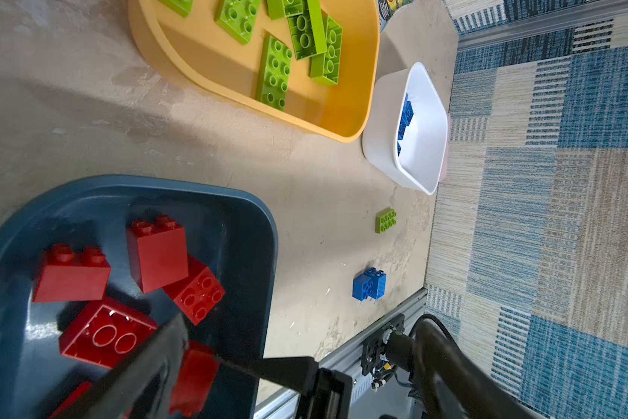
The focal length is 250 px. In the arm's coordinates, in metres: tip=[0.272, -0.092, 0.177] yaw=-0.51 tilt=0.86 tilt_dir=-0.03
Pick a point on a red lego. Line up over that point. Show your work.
Red lego: pixel (73, 277)
Spot straight below the gripper: (175, 251)
Gap right in the picture: about -0.056 m
Gap up in the picture: about 0.000 m
Picture right, in the arm's axes = (cos(yaw), sin(yaw)) = (cos(-0.51), sin(-0.51)) = (0.873, -0.488)
Picture up, in the arm's axes = (-sin(yaw), cos(yaw)) = (0.488, 0.873)
Move = gap right * picture right + gap up * picture up = -0.056 * (0.873, -0.488) + 0.000 * (0.488, 0.873) = (-0.049, 0.027) m
Goal = tip + move = (0.272, -0.092) + (-0.049, 0.027) = (0.223, -0.065) m
Distance to move = sqrt((-0.049)^2 + 0.027^2) = 0.056 m
Lined up already (within 0.02 m)? 0.056 >= 0.02, so no
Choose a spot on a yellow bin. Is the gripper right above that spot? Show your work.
Yellow bin: pixel (189, 49)
Spot straight below the gripper: (175, 251)
Gap right in the picture: about 0.026 m
Gap up in the picture: about 0.145 m
Picture right, in the arm's axes = (cos(yaw), sin(yaw)) = (cos(-0.51), sin(-0.51)) = (0.873, -0.488)
Picture up, in the arm's axes = (-sin(yaw), cos(yaw)) = (0.488, 0.873)
Move = gap right * picture right + gap up * picture up = 0.026 * (0.873, -0.488) + 0.145 * (0.488, 0.873) = (0.093, 0.114) m
Goal = tip + move = (0.272, -0.092) + (0.093, 0.114) = (0.365, 0.022) m
Distance to move = sqrt(0.093^2 + 0.114^2) = 0.147 m
Lined up (within 0.02 m)? 0.147 >= 0.02, so no
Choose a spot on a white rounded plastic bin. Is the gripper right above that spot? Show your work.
White rounded plastic bin: pixel (400, 82)
Spot straight below the gripper: (175, 251)
Gap right in the picture: about 0.320 m
Gap up in the picture: about 0.171 m
Picture right, in the arm's axes = (cos(yaw), sin(yaw)) = (cos(-0.51), sin(-0.51)) = (0.873, -0.488)
Picture up, in the arm's axes = (-sin(yaw), cos(yaw)) = (0.488, 0.873)
Move = gap right * picture right + gap up * picture up = 0.320 * (0.873, -0.488) + 0.171 * (0.488, 0.873) = (0.363, -0.007) m
Goal = tip + move = (0.272, -0.092) + (0.363, -0.007) = (0.635, -0.099) m
Distance to move = sqrt(0.363^2 + (-0.007)^2) = 0.363 m
Lined up (within 0.02 m)? 0.363 >= 0.02, so no
